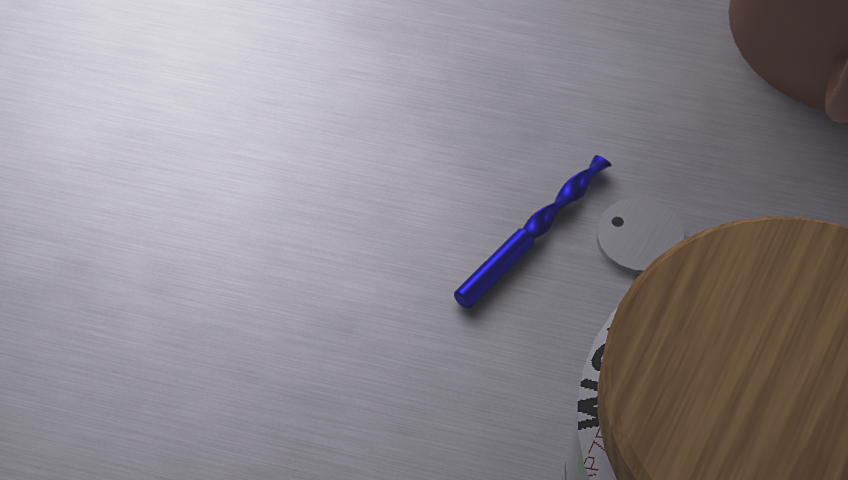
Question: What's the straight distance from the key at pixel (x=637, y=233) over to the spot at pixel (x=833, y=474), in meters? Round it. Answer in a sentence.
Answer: A string stretched from the key at pixel (x=637, y=233) to the spot at pixel (x=833, y=474) would measure 0.18 m.

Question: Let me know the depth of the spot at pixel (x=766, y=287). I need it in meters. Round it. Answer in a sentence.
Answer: The estimated depth of the spot at pixel (x=766, y=287) from the camera is 0.27 m.

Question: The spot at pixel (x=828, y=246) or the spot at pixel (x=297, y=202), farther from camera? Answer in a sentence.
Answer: When the spot at pixel (x=828, y=246) and the spot at pixel (x=297, y=202) are compared by camera distance, the farther is the spot at pixel (x=297, y=202).

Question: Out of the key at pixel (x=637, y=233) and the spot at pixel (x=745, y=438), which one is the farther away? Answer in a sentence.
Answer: Comparing the spot at pixel (x=745, y=438) and the key at pixel (x=637, y=233), the more distant object is the key at pixel (x=637, y=233).

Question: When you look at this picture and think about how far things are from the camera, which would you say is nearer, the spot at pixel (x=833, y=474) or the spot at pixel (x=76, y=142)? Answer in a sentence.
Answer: The spot at pixel (x=833, y=474) and the spot at pixel (x=76, y=142) differ in depth, and the closer of them is the spot at pixel (x=833, y=474).

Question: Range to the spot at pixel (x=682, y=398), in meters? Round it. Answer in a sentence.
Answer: The spot at pixel (x=682, y=398) has a depth from the camera of 0.26 m.

